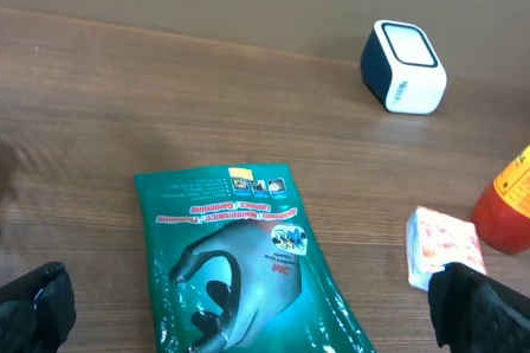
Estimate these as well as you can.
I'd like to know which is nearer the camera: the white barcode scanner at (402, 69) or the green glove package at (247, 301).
Closer: the green glove package
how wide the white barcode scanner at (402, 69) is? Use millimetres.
110mm wide.
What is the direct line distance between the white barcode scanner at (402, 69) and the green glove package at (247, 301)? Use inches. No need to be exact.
15in
